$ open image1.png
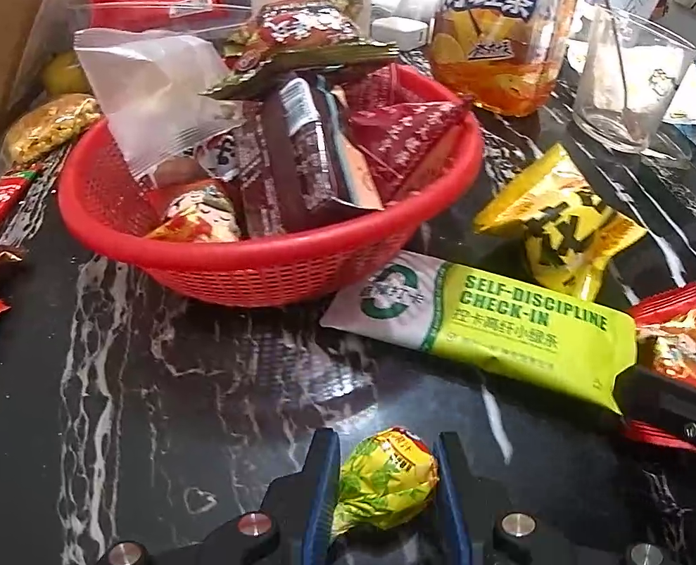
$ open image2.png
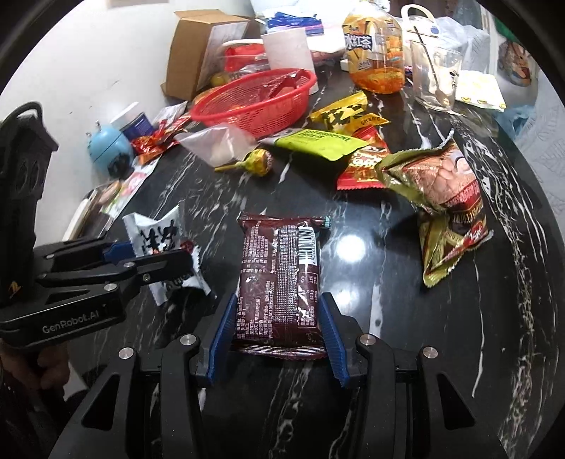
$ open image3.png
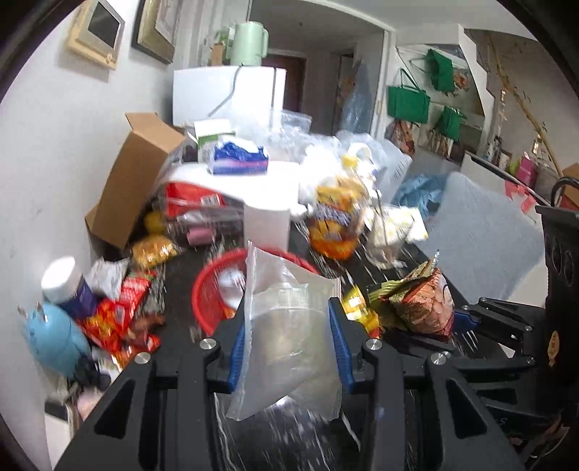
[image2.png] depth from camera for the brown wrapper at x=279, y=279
117 mm

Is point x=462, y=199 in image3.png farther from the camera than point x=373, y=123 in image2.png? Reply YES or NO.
YES

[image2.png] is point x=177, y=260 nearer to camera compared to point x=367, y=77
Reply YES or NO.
YES

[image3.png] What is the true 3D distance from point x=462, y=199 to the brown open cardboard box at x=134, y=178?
887 mm

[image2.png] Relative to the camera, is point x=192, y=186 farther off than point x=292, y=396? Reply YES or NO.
YES

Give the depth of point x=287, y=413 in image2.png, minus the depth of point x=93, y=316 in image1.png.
-73 mm

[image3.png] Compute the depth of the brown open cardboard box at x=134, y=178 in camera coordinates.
307 mm

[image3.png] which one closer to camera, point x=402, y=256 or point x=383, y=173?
point x=402, y=256

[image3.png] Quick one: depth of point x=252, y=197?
342 mm

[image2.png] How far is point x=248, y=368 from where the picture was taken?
120 mm

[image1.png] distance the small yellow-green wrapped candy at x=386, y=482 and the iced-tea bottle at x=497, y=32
293 mm

